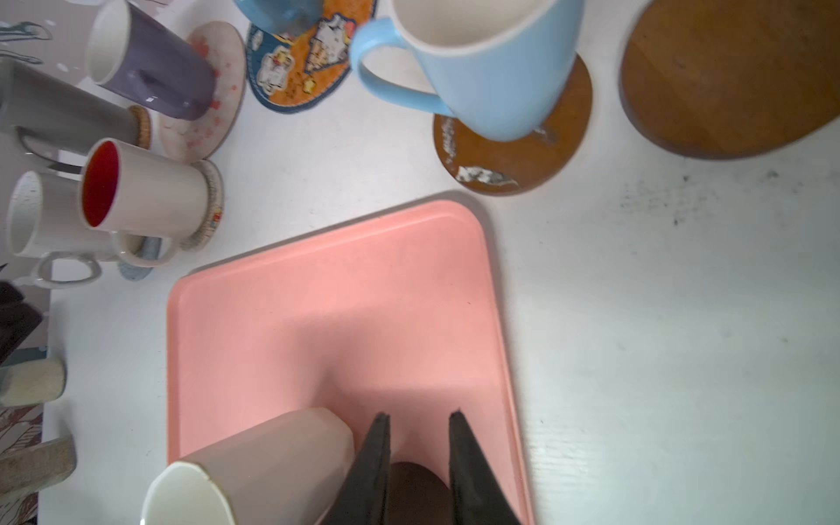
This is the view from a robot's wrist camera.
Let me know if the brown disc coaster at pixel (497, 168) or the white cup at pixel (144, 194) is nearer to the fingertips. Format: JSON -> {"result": "brown disc coaster"}
